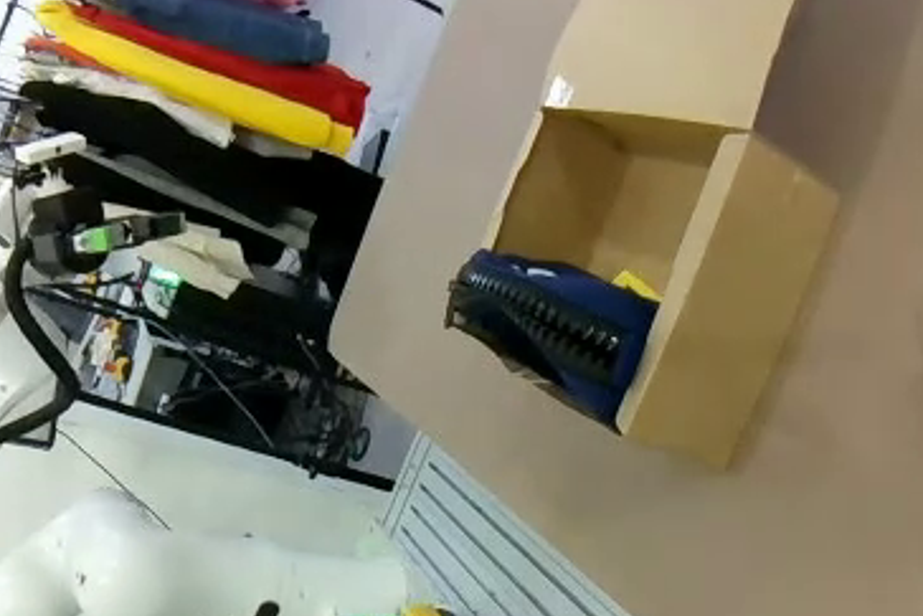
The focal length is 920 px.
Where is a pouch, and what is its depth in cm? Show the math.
Pixel: (554, 323)
Opposite edges: (524, 373), (584, 273)
Size in the image = sqrt((584 - 524)^2 + (373 - 273)^2) = 117 px
True size: about 7.1 cm
Depth = focal length * true size / size in the image = 920 * 7.1 / 117 = 55.8 cm
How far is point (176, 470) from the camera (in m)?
1.293
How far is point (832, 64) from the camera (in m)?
0.505
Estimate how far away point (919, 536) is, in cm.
39.2
